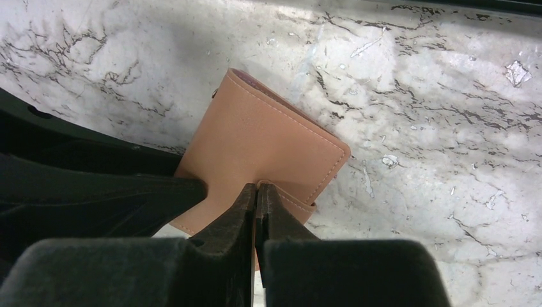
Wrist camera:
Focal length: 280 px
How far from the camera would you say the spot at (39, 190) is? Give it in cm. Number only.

9.2

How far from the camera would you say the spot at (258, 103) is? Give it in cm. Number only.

14.2

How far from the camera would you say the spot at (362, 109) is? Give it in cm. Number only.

14.8

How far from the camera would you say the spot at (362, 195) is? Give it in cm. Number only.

16.4

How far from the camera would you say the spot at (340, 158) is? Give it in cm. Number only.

14.2

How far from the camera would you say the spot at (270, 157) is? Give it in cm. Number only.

15.1

